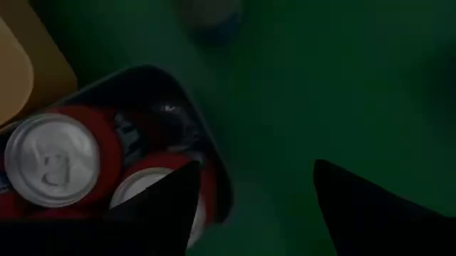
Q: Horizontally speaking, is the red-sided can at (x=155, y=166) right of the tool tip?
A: Nope
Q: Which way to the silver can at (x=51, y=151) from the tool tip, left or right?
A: Left
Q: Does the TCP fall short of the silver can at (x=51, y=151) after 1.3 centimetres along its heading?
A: Yep
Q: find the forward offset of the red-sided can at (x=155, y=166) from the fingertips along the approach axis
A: 3.0 centimetres
